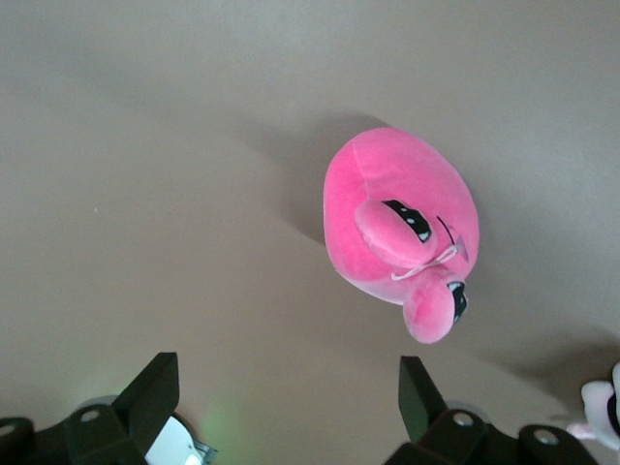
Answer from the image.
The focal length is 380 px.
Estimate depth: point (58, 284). 0.539 metres.
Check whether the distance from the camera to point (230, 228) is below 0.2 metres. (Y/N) N.
